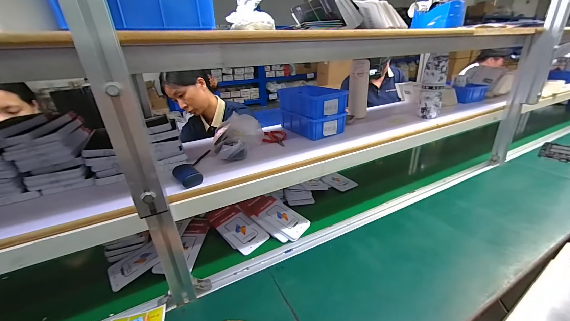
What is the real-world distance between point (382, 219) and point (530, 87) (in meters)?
0.73

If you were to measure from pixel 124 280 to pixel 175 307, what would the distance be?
148 millimetres

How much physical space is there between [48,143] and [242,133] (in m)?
0.35

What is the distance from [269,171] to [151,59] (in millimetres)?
298

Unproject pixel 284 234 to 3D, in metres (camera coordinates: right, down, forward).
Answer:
(-0.002, 0.199, 0.658)

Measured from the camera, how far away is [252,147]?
2.032 feet

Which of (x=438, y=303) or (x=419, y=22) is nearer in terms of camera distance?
(x=438, y=303)

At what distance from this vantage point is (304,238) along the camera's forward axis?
650 millimetres

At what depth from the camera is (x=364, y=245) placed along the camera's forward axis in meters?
0.61

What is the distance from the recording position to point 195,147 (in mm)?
587

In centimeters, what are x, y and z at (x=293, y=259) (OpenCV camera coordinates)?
(2.1, 23.8, 59.3)

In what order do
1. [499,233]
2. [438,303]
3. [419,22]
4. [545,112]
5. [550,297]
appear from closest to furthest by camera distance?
[550,297] < [438,303] < [499,233] < [419,22] < [545,112]

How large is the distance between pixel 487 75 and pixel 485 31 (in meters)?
0.50

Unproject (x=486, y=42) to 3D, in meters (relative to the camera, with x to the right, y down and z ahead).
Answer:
(1.598, -0.931, 1.949)

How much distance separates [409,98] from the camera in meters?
1.05

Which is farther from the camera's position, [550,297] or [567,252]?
[567,252]

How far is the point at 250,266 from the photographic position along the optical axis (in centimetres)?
58.1

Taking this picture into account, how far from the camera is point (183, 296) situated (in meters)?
0.49

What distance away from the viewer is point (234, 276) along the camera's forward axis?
55.8 centimetres

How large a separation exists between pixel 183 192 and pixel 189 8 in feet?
0.99

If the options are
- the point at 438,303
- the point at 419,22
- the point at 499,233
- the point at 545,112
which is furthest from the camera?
the point at 545,112

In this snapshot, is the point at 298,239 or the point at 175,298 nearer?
the point at 175,298

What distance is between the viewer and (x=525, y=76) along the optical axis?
2.805 ft
